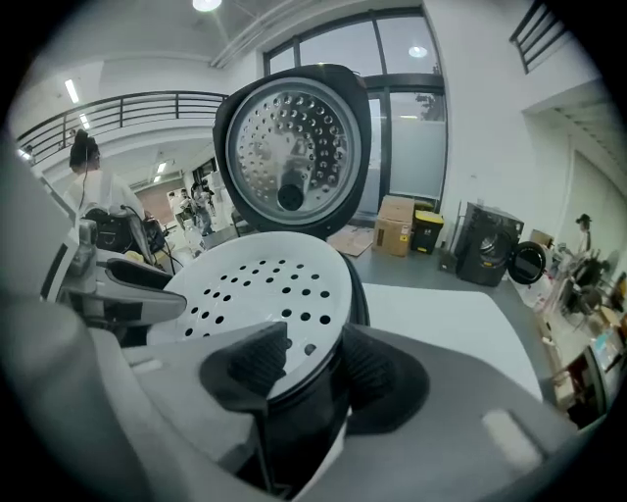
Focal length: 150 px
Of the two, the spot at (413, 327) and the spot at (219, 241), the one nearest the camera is the spot at (413, 327).
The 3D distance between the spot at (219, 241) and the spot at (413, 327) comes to 3543 mm.
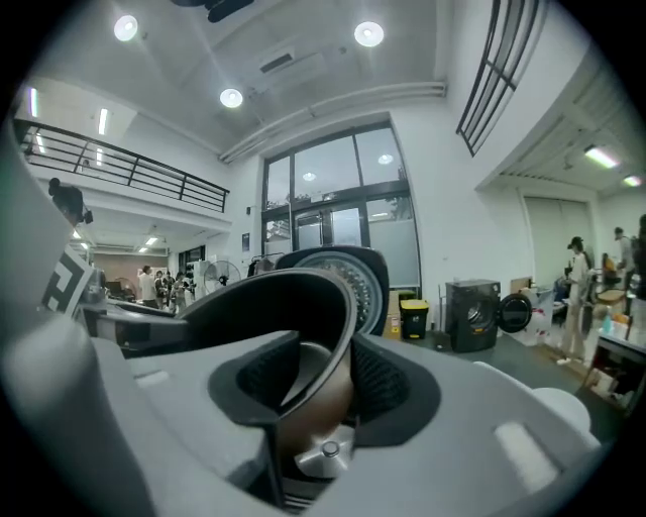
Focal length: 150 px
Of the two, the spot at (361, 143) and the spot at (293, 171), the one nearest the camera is the spot at (361, 143).
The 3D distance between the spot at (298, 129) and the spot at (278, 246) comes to 3092 mm.
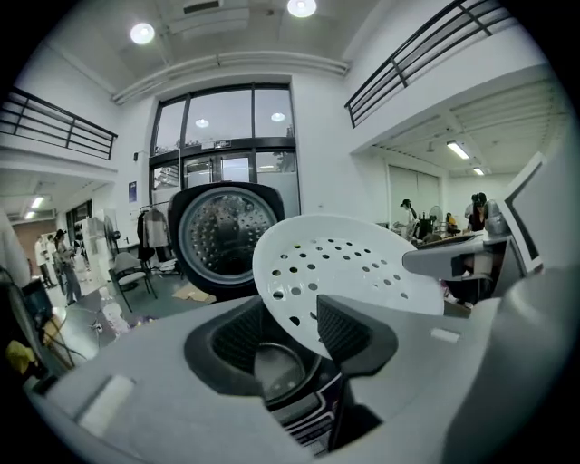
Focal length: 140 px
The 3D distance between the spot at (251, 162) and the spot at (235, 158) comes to 371 mm.
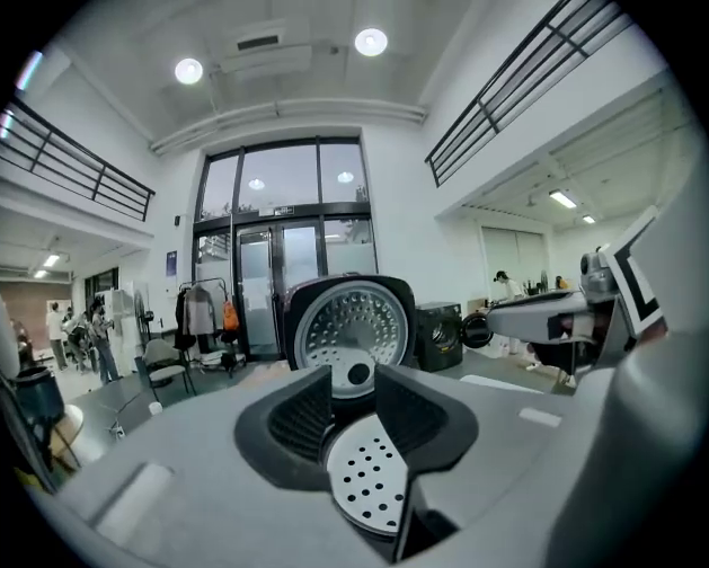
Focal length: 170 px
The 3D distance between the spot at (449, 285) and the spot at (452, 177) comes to 1878 mm.
